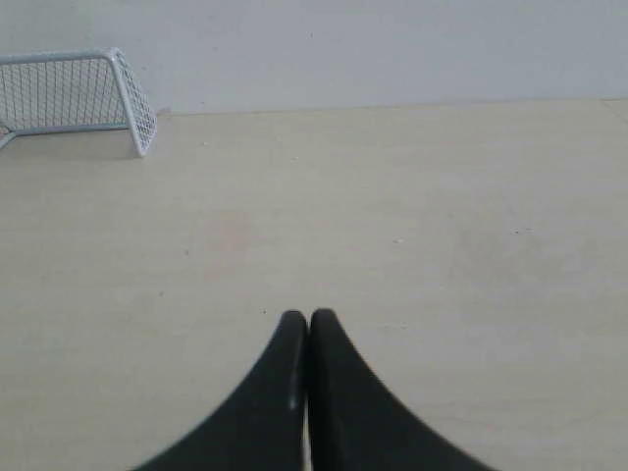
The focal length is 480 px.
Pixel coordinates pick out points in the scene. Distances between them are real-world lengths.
Q1. Quick check: how far is the point at 73,428 from the point at 510,355? No need to be exact.
A1. Roughly 27 cm

Q2. Distance of the goal at 69,93 from the lens? No need to be exact.
A2. Roughly 64 cm

Q3. between the point at 597,316 and the point at 572,418 which is further from camera
A3. The point at 597,316

Q4. Tell me the distance from the viewpoint to the point at 378,324. No need to be exact.
A4. Roughly 34 cm

Q5. Estimate the camera's range to the point at 287,205. No need to be exact.
A5. Roughly 48 cm

Q6. The point at 159,415: more than 14 cm from the lens or not?
A6. Yes

